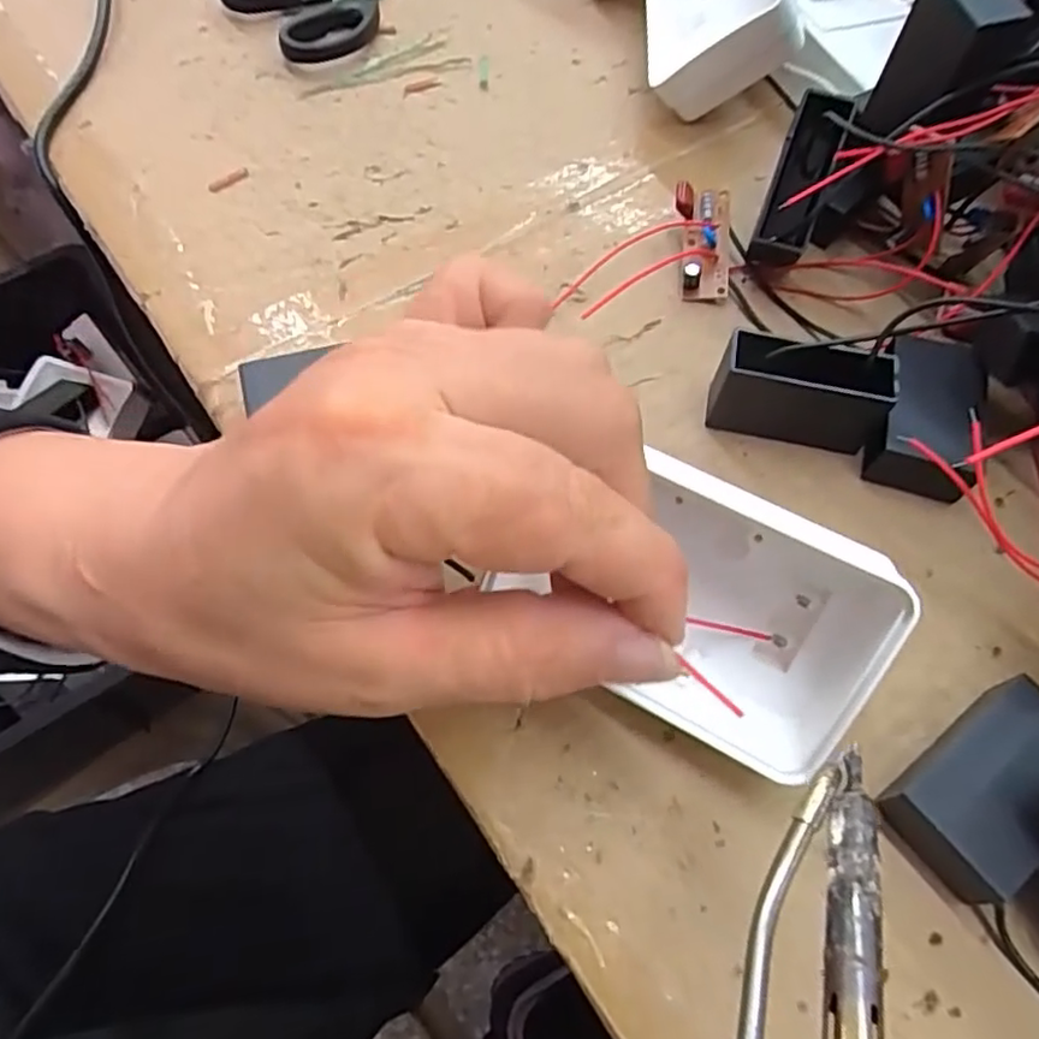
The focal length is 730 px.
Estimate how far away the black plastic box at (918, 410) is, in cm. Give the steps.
Opposite edges: (945, 341), (908, 493)
Real size ≈ 4.9 cm
Size in pixels = sqrt((945 - 908)^2 + (493 - 341)^2) = 156 px
Distance from the camera = focal length * real size / size in pixels = 730 * 4.9 / 156 = 22.9 cm
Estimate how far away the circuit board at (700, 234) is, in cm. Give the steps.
Opposite edges: (703, 191), (704, 302)
Real size ≈ 3.9 cm
Size in pixels = sqrt((704 - 703)^2 + (302 - 191)^2) = 111 px
Distance from the camera = focal length * real size / size in pixels = 730 * 3.9 / 111 = 25.6 cm
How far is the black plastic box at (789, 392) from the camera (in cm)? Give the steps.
Opposite edges: (713, 376), (892, 408)
Real size ≈ 5.5 cm
Size in pixels = sqrt((892 - 713)^2 + (408 - 376)^2) = 182 px
Distance from the camera = focal length * real size / size in pixels = 730 * 5.5 / 182 = 22.1 cm
